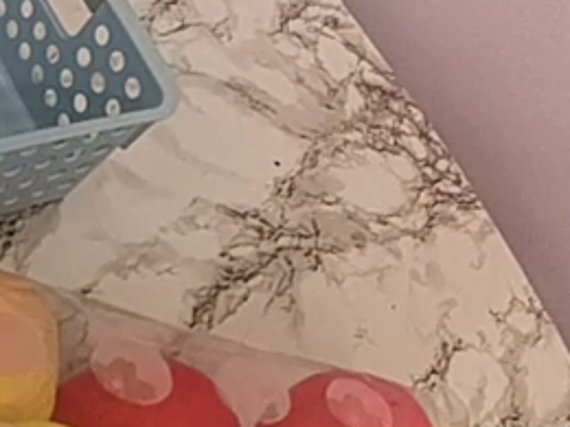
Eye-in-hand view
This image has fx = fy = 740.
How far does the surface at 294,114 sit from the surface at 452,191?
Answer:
Approx. 177 mm.
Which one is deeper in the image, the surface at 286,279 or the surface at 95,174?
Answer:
The surface at 286,279.
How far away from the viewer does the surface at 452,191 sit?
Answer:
Approx. 617 mm.
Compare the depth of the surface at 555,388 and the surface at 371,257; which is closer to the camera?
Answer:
The surface at 371,257.
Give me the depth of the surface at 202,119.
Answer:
Approx. 444 mm.
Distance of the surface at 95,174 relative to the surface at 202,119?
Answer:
Approx. 99 mm.
